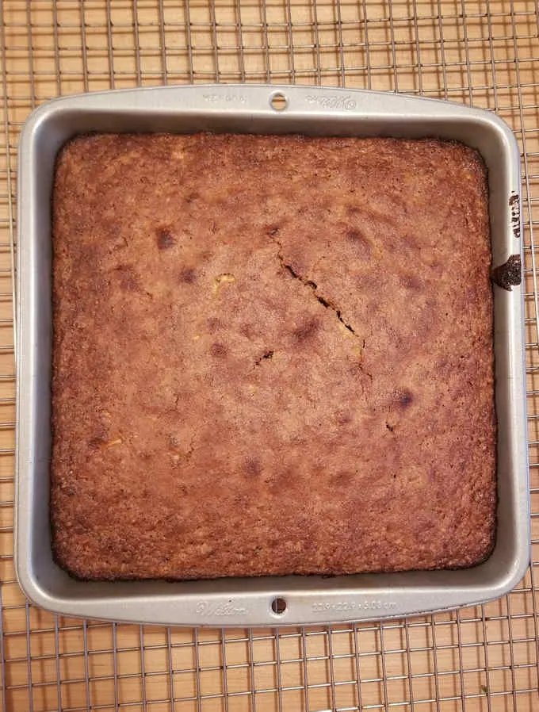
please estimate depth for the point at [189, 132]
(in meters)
0.381 meters

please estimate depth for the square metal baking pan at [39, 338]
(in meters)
0.363 meters

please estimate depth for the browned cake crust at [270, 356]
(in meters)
0.367 meters

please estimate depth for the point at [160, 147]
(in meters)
0.378 meters

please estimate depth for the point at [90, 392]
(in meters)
0.371 meters

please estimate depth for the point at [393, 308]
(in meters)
0.372 meters

